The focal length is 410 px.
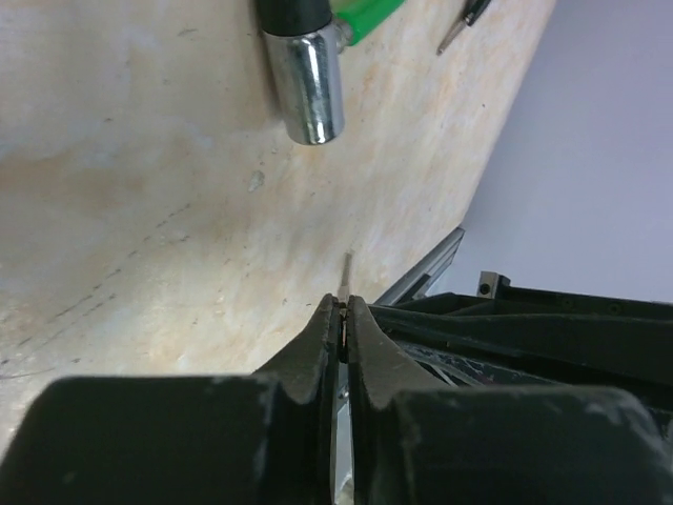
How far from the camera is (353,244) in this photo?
28.6 cm

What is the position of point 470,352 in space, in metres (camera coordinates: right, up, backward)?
(0.050, -0.039, -0.161)

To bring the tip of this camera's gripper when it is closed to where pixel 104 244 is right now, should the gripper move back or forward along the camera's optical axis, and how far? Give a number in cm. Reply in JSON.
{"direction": "back", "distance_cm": 3.7}

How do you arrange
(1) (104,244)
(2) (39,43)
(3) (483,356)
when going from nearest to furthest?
(2) (39,43), (1) (104,244), (3) (483,356)

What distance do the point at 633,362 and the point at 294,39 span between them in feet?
0.516

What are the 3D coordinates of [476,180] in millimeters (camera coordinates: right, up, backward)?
(214, 115, -649)

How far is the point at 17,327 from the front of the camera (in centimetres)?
10.1

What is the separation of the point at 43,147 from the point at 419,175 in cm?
29.6

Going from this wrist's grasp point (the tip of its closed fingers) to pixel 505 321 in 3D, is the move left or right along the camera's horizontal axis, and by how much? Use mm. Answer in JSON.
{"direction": "right", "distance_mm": 63}

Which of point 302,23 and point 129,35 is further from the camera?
point 302,23

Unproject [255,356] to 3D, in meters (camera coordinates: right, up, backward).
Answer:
(-0.048, -0.057, -0.228)

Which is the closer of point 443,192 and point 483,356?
point 483,356

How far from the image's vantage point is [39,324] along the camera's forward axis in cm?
10.5

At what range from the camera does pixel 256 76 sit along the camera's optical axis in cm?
13.4

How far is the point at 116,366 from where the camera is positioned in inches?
5.38

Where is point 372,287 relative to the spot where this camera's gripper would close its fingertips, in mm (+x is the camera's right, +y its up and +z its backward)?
(28, -13, -231)

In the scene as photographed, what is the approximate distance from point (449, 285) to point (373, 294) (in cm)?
47.8

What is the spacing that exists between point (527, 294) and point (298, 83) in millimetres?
155

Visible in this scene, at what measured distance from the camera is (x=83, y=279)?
11.1cm

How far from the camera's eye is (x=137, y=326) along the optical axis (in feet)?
0.449

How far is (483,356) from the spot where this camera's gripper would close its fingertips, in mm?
59

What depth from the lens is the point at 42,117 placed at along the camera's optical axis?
85 mm

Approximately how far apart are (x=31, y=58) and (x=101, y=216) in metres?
0.040

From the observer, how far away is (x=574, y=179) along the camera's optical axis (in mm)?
668

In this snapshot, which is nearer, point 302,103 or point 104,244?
point 104,244

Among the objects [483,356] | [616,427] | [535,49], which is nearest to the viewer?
[616,427]

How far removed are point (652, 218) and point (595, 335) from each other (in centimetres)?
62.6
